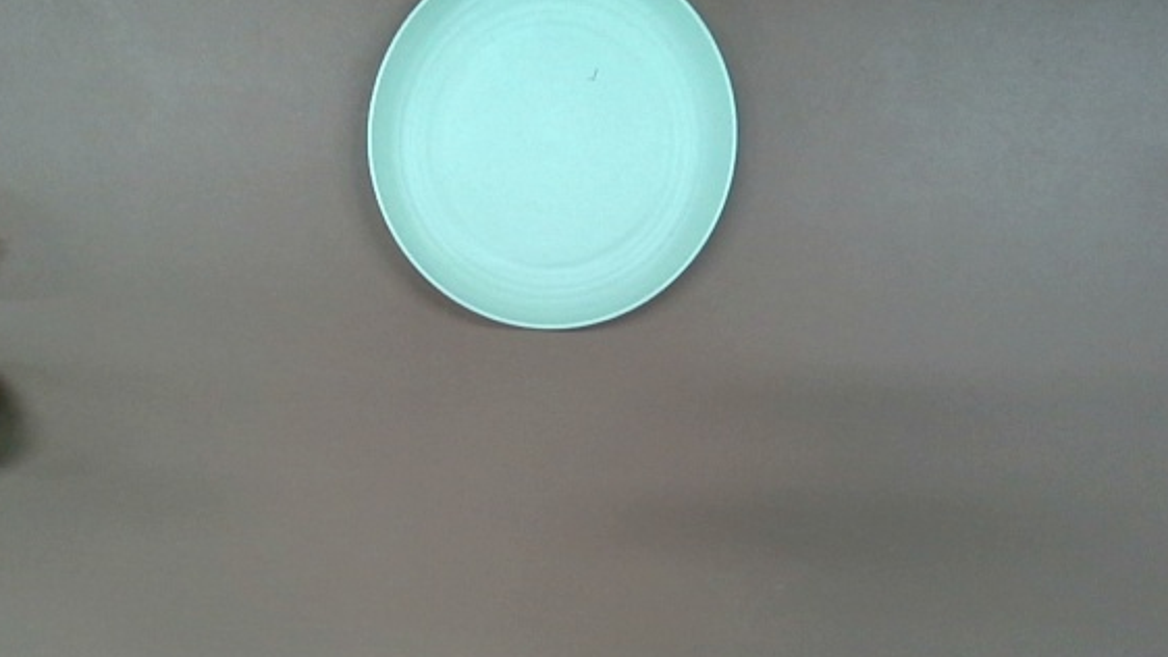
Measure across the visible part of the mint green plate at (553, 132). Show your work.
True size ≈ 22.6 cm
Edge pixels: (368, 135), (736, 135)
Size in the image = 736 - 368 = 368 px
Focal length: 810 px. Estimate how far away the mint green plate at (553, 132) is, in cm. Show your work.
Distance from the camera = focal length · true size / size in the image = 810 · 22.6 / 368 = 49.7 cm
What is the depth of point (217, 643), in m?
0.618
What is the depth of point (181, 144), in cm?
51.8
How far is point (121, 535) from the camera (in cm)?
59.5
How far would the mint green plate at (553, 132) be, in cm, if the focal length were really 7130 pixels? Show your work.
Distance from the camera = focal length · true size / size in the image = 7130 · 22.6 / 368 = 437.9 cm
